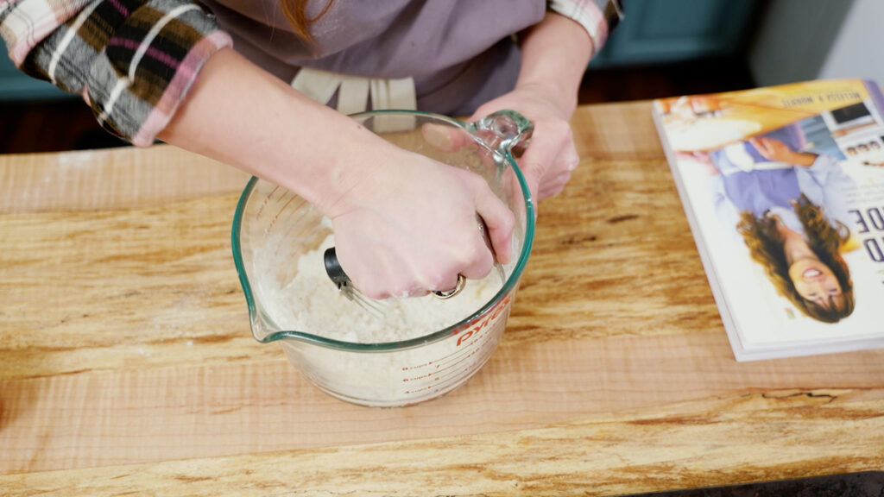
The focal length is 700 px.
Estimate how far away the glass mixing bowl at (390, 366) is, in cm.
58.4
